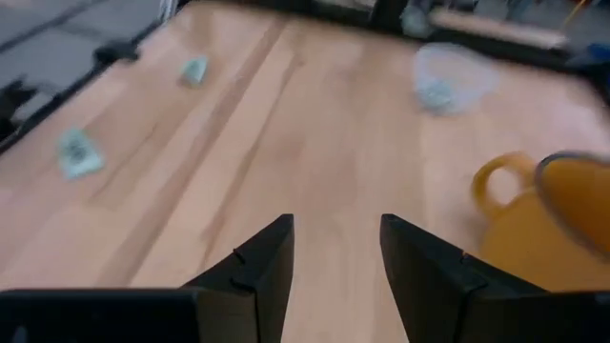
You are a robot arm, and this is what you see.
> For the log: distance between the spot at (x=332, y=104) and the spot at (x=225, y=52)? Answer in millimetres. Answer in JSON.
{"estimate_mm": 186}
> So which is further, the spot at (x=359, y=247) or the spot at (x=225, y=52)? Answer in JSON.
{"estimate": "spot at (x=225, y=52)"}
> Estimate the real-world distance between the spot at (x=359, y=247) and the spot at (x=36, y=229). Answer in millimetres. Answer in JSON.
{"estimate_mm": 269}
